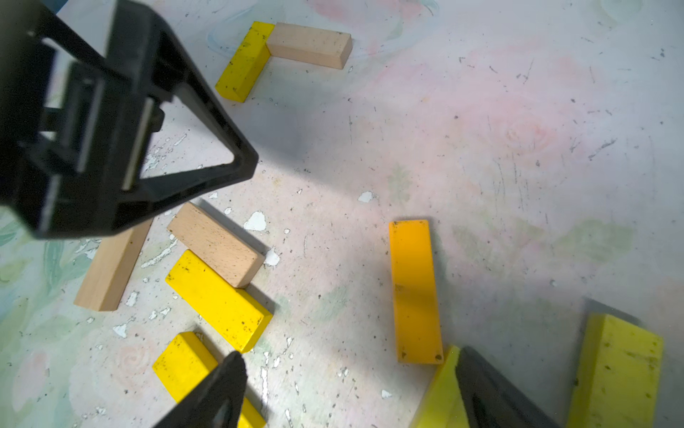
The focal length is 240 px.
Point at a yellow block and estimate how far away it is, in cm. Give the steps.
Pixel: (416, 312)
Edges: (393, 294), (436, 291)
Apparent span = √((436 - 393)² + (294 - 291)²) = 43 px
True span ≈ 2.9 cm
Depth = focal length · true span / apparent span = 240 · 2.9 / 43 = 16.2 cm
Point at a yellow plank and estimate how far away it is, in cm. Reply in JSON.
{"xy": [231, 311], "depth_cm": 18.2}
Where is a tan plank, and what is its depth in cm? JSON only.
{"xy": [229, 256], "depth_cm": 19.7}
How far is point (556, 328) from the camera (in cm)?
16.0
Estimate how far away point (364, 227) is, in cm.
20.0
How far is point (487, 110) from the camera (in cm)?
21.5
